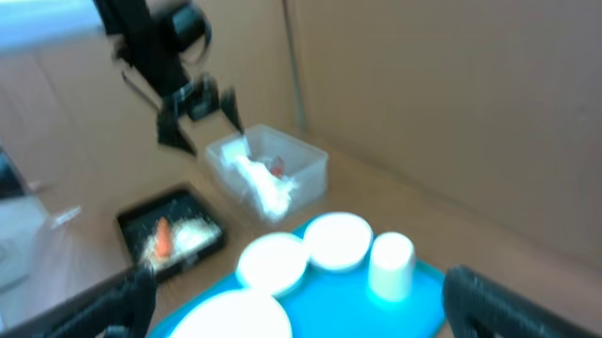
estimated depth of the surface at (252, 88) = 0.940 meters
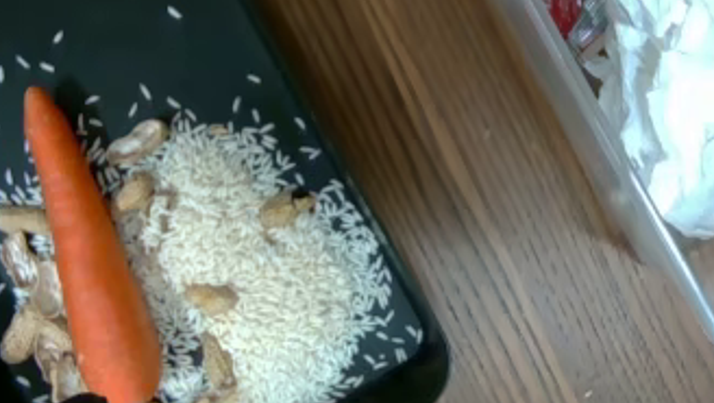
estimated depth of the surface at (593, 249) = 0.309 meters
